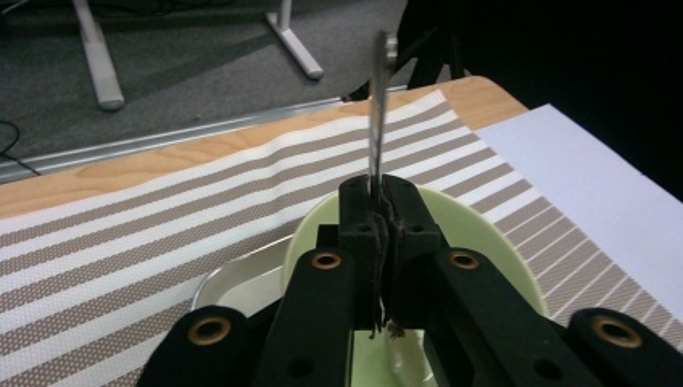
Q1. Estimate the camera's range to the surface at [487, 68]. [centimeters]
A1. 113.9

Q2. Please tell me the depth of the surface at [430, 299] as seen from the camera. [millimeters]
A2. 80

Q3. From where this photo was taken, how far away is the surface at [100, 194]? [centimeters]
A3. 23.9

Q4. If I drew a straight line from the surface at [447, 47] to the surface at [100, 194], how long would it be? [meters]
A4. 1.318

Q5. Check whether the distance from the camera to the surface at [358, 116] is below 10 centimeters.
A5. no

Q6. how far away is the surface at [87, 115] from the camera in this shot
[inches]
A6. 42.1

